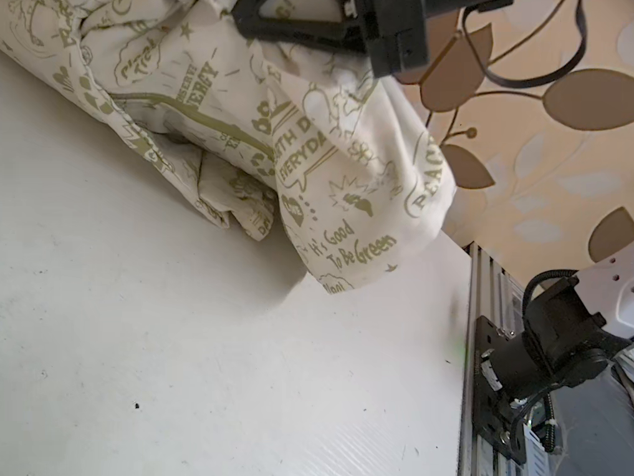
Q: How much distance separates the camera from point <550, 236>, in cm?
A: That's 74.9 cm.
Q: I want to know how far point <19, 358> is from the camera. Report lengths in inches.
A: Looks like 9.1 in.
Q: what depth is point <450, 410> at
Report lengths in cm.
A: It's about 43.5 cm away.
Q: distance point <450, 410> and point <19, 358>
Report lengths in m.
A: Somewhere around 0.389 m.
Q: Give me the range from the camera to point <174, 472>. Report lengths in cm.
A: Looks like 24.1 cm.
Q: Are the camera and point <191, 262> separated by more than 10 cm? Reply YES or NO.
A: YES
